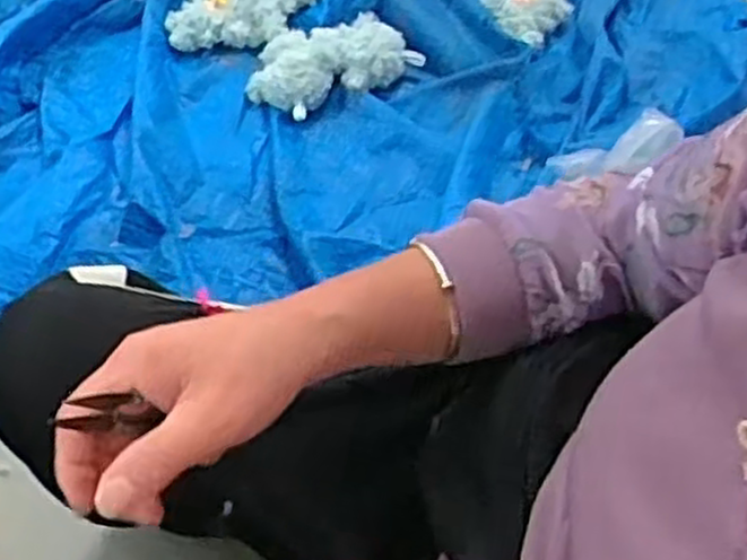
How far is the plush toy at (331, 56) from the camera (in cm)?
126.6
